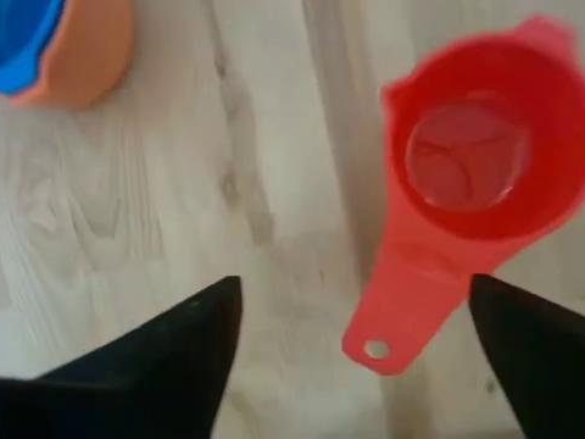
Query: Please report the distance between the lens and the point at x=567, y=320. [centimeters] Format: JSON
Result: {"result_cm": 7.0}
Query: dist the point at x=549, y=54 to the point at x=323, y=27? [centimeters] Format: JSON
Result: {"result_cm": 9.6}
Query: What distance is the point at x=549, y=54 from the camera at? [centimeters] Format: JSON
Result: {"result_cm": 12.7}
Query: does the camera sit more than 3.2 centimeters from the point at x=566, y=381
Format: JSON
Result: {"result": true}
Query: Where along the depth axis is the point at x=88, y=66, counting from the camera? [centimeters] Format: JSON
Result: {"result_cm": 17.0}
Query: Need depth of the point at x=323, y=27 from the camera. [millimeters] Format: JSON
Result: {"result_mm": 181}
